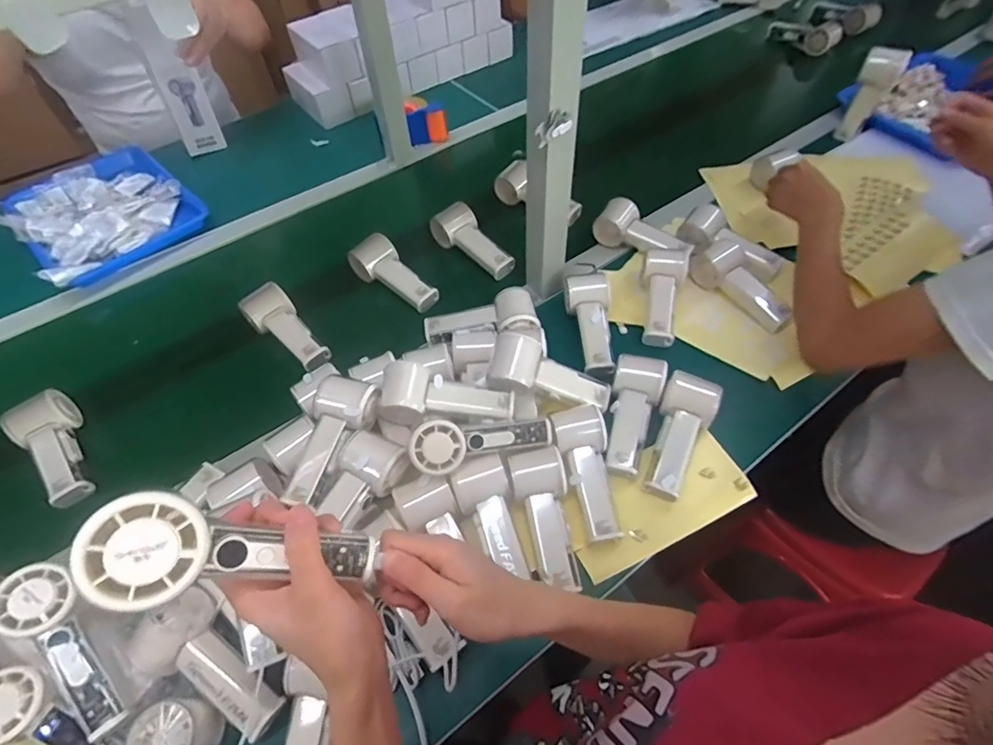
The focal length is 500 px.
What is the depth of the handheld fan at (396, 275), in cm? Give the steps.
Endpoints: (360, 243), (425, 311)
Physical size ≈ 14.3 cm
Size in the image = √((425 - 360)² + (311 - 243)²) = 94 px
Depth = focal length · physical size / size in the image = 500 · 14.3 / 94 = 76.1 cm
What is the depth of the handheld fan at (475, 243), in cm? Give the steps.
Endpoints: (441, 211), (501, 279)
Physical size ≈ 14.5 cm
Size in the image = √((501 - 441)² + (279 - 211)²) = 91 px
Depth = focal length · physical size / size in the image = 500 · 14.5 / 91 = 79.7 cm
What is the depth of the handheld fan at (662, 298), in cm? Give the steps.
Endpoints: (668, 249), (653, 346)
Physical size ≈ 13.9 cm
Size in the image = √((668 - 653)² + (346 - 249)²) = 98 px
Depth = focal length · physical size / size in the image = 500 · 13.9 / 98 = 70.9 cm
